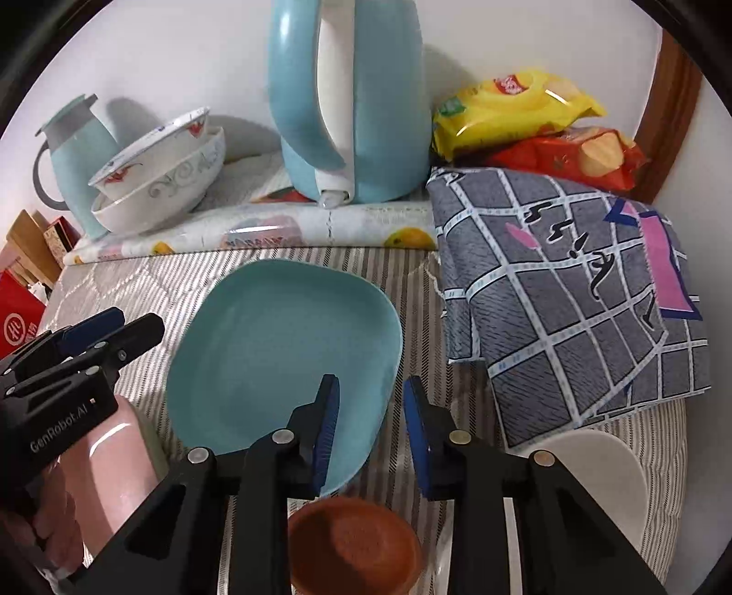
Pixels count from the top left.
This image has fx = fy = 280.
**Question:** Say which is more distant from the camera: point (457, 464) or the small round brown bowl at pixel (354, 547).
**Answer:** small round brown bowl at pixel (354, 547)

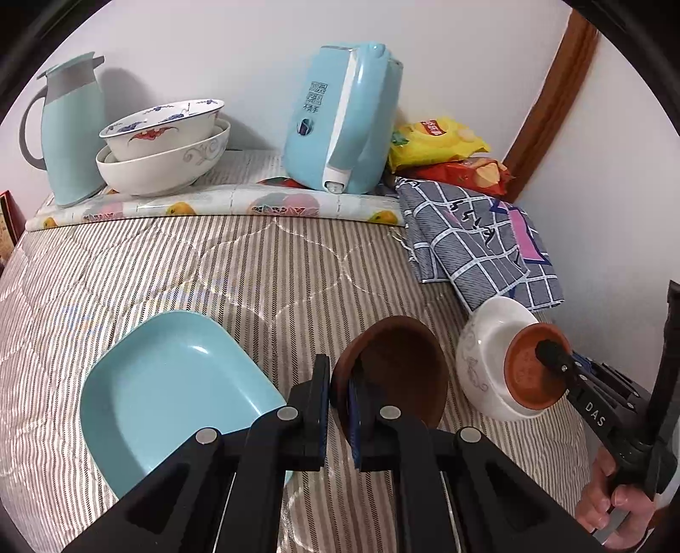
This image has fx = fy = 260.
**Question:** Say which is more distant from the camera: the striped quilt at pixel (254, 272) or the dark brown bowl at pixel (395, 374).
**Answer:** striped quilt

